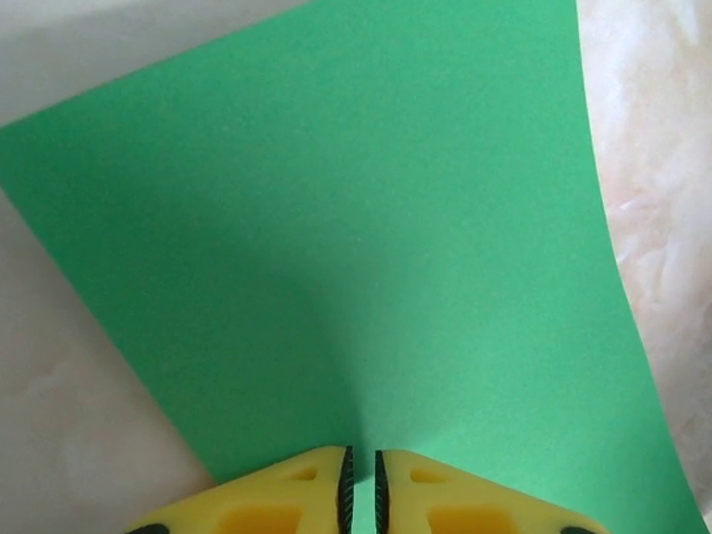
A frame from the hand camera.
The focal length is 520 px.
The distance between the lens and the surface at x=316, y=404 is 0.087 m.
Of the two, the surface at x=610, y=393 and the surface at x=450, y=307, the farther is the surface at x=610, y=393.
The depth of the surface at x=594, y=101 is 0.105 m.
The distance between the lens and the surface at x=40, y=524 is 0.069 m.
Straight-line distance, the surface at x=615, y=197 to the surface at x=40, y=524: 0.122 m.
The distance from the camera to the surface at x=233, y=87 is 0.069 m.
The surface at x=594, y=101 and the surface at x=610, y=393 sit about 0.072 m from each other.
The surface at x=615, y=197 has a depth from the camera of 0.115 m.
